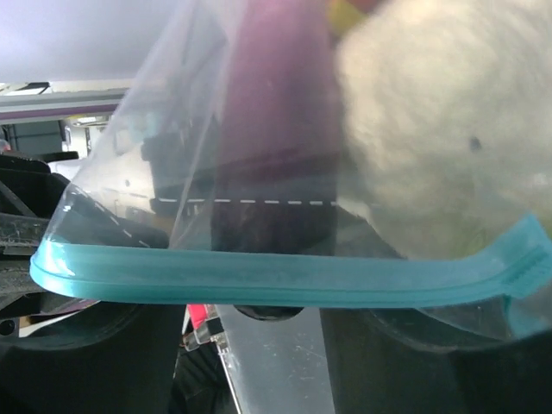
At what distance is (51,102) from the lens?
21.78 inches

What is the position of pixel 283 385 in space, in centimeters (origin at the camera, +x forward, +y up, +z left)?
(52.0, -25.1, -1.0)

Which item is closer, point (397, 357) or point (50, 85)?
point (397, 357)

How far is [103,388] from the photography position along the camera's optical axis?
0.065 m

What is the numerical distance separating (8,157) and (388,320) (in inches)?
5.66

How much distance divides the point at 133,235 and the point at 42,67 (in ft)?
1.908

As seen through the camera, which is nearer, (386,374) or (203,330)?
(386,374)

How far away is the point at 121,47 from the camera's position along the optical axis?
1.808ft

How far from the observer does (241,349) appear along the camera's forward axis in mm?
648

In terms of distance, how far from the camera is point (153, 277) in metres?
0.080

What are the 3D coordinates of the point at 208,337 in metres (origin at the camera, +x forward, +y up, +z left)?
(0.742, -0.263, 0.137)

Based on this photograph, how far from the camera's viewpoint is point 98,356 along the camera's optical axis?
0.206 ft

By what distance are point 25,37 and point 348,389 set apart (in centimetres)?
58.9

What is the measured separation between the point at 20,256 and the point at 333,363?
0.307 ft

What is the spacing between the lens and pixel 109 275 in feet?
0.258

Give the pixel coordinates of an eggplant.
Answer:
[274, 128]

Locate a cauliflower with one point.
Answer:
[459,128]

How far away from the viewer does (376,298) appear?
0.082 m

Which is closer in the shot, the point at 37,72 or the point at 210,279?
the point at 210,279
